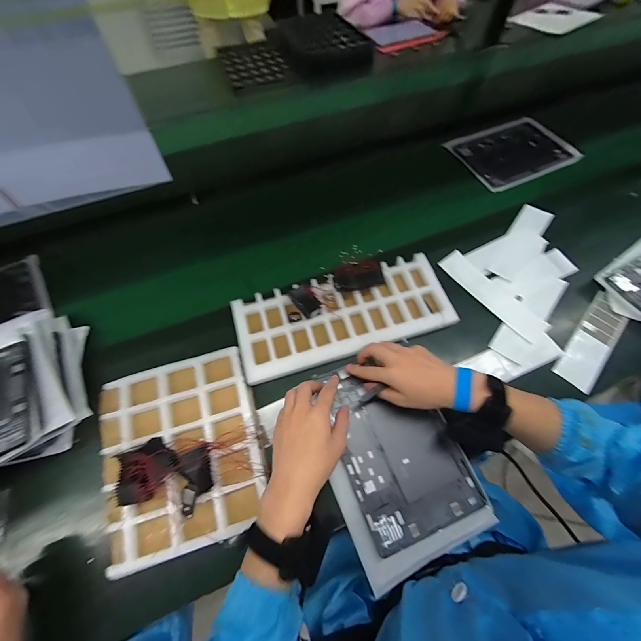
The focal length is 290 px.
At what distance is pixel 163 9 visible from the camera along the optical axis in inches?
65.73

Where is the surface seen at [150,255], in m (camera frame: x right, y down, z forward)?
(-0.396, -0.151, 0.681)

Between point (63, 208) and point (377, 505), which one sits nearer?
point (377, 505)

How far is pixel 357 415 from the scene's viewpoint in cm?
45.7

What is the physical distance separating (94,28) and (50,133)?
0.170 meters

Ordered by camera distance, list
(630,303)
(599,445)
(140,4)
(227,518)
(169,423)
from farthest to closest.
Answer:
1. (140,4)
2. (630,303)
3. (169,423)
4. (227,518)
5. (599,445)

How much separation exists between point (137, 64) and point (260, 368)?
7.969 ft

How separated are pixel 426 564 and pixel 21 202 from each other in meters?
0.832

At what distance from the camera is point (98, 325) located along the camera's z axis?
0.612 m

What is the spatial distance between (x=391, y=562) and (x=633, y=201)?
894 millimetres

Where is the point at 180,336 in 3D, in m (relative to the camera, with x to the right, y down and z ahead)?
(-0.261, 0.029, 0.545)

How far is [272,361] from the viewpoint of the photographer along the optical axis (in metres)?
0.476

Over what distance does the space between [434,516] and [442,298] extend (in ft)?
1.115

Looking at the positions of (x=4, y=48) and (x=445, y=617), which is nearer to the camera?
(x=445, y=617)

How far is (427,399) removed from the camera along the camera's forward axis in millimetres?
402

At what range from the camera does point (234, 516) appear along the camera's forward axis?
38.0 centimetres

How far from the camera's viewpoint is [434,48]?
1042mm

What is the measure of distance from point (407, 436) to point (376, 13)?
1442 millimetres

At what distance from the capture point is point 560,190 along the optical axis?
809 mm

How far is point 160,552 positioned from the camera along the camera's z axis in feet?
1.174

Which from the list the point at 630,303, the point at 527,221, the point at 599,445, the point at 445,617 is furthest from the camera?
the point at 527,221

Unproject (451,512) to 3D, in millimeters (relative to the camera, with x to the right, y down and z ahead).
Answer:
(180, 264, 402)

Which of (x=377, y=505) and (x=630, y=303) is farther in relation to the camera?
(x=630, y=303)
